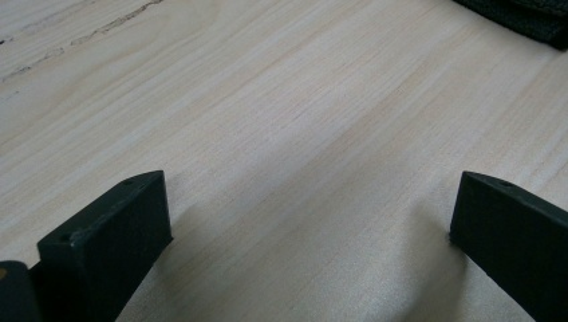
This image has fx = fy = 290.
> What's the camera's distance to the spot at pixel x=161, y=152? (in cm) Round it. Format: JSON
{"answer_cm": 11}
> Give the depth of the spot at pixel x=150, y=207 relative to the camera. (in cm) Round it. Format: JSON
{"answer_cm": 7}
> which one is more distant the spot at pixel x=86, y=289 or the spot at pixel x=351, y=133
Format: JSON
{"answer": "spot at pixel x=351, y=133"}
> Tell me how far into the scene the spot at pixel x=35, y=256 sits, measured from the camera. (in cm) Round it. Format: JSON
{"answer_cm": 9}
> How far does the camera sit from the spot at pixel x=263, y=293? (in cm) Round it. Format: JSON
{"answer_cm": 9}
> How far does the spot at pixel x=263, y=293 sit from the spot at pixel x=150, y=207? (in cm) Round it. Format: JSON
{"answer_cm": 4}
